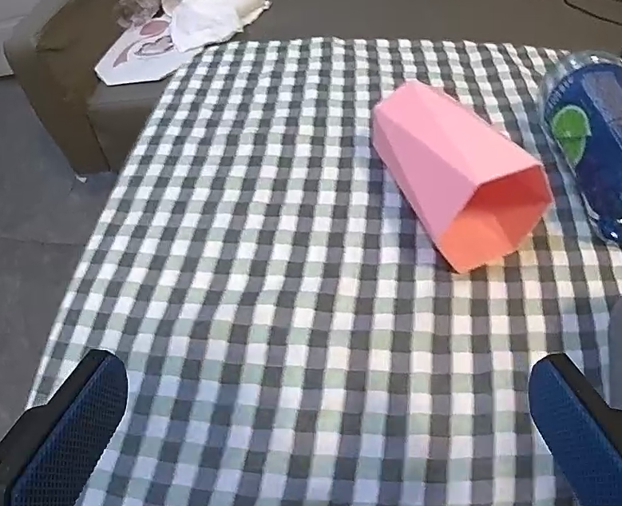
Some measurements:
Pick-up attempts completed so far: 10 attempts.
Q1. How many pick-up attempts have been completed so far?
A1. 10 attempts

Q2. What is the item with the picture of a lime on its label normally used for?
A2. It is normally used for holding a beverage.

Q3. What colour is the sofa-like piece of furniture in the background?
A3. It is brown.

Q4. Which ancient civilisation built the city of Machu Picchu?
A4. The Inca civilisation

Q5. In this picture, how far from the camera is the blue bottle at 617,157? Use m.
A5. 0.209 meters

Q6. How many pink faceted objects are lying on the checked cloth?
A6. One

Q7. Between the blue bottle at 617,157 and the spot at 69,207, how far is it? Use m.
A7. 1.078 meters

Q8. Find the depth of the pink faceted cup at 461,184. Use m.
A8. 0.204 meters

